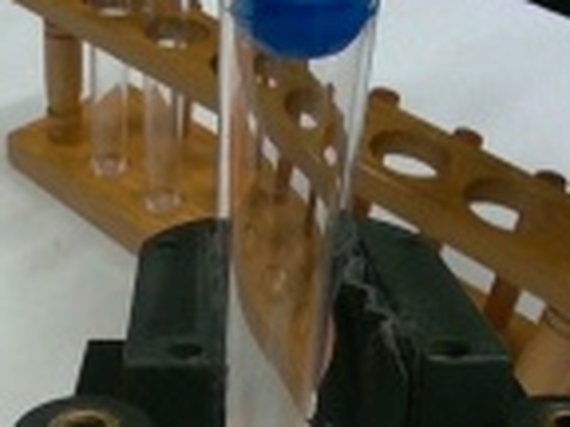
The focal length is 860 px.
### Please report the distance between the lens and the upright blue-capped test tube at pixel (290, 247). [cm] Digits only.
8.0

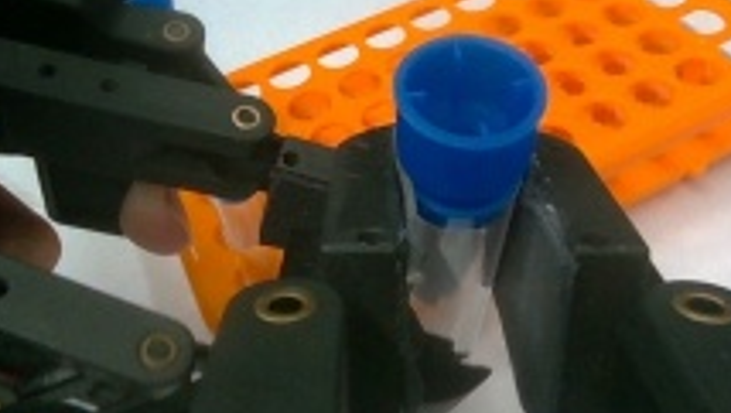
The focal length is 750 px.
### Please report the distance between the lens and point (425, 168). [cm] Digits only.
6.7

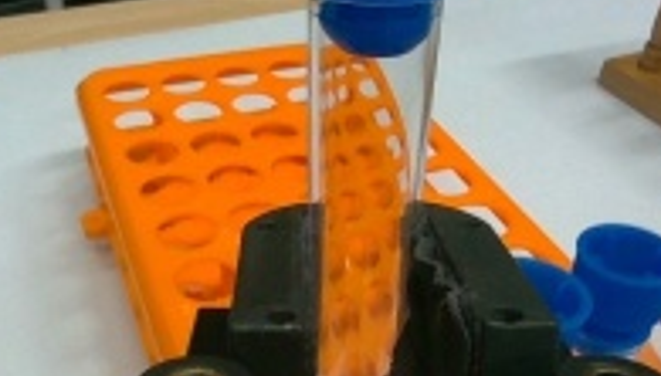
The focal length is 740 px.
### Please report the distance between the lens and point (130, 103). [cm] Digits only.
27.8

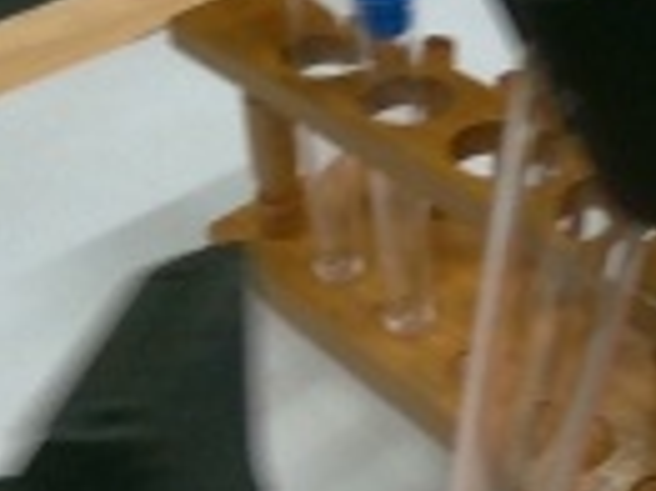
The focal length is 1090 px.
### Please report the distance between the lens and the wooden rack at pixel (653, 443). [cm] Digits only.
25.8

